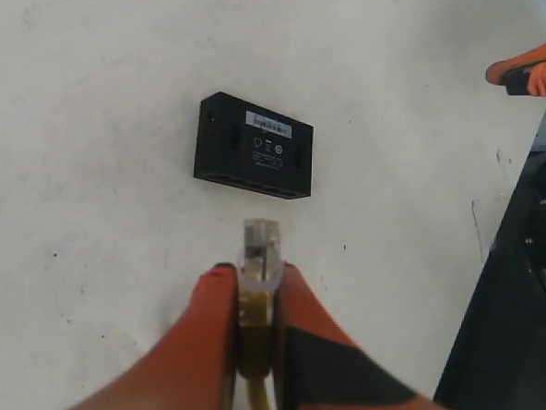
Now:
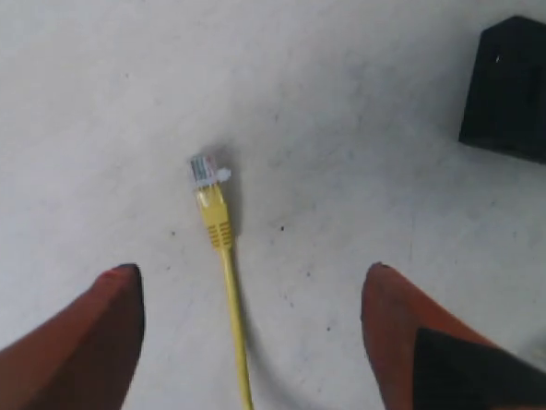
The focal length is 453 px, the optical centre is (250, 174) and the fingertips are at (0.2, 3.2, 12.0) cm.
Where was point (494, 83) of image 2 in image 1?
[212, 135]
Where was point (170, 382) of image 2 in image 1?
out of view
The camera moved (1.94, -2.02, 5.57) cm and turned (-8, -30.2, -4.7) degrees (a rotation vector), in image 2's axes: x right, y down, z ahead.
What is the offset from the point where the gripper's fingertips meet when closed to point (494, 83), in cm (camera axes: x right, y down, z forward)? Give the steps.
Same point in image 1: (212, 135)
Lens distortion: small, but the parallax is too slight for a reliable depth
Estimated depth ~ 19.9 cm
Right of the camera = (x - centre x) * depth / focal length = (494 - 250) * 19.9 / 453 = 10.7 cm
Down from the camera = (y - centre y) * depth / focal length = (83 - 174) * 19.9 / 453 = -4.0 cm
From the fingertips = (right, down, depth) - fingertips = (10.7, -4.0, 19.9) - (0.2, 3.2, 12.0) = (10.5, -7.2, 7.9) cm
Between the fingers? no
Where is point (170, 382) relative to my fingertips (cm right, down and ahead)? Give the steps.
Same point in image 1: out of view, so can't triangulate
Estimated depth ~ 19.3 cm
Right of the camera = (x - centre x) * depth / focal length = (170 - 250) * 19.3 / 453 = -3.4 cm
Down from the camera = (y - centre y) * depth / focal length = (382 - 174) * 19.3 / 453 = 8.9 cm
From the fingertips = (right, down, depth) - fingertips = (-3.4, 8.9, 19.3) - (0.2, 3.2, 12.0) = (-3.6, 5.7, 7.3) cm
Between the fingers? no
